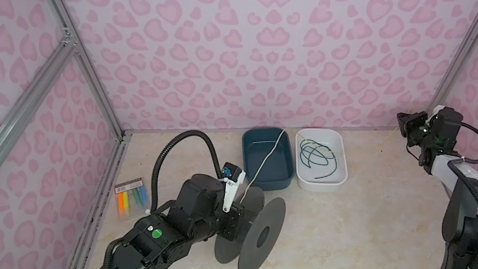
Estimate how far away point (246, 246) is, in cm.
65.0
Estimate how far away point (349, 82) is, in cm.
111.2
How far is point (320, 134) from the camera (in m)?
1.135
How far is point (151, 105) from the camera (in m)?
1.174
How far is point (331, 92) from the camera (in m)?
1.139
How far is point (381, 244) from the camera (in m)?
0.941
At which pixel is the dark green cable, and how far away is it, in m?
(334, 154), 1.150 m
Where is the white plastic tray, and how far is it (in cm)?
(321, 162), 112.0 cm
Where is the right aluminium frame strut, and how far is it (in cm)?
(449, 83), 107.8 cm
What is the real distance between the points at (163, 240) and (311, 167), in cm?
71.8
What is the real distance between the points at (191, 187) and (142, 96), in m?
0.741
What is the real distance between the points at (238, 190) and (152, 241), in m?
0.206
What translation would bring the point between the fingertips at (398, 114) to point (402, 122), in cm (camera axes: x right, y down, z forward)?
-2.8, 3.8, -8.8
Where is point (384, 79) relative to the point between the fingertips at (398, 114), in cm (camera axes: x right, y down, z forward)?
-0.6, -13.4, 9.9
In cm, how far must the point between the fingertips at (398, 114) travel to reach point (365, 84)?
17.7
